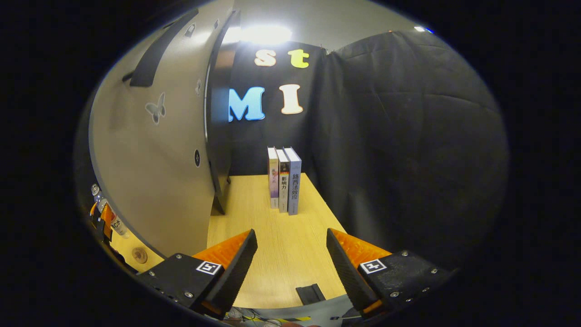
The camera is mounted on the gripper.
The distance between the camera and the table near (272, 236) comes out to 45.5 centimeters.
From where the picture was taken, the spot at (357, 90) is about 78.8 centimeters away.
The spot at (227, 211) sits 54.5 centimeters from the camera.
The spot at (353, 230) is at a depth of 84.4 centimeters.
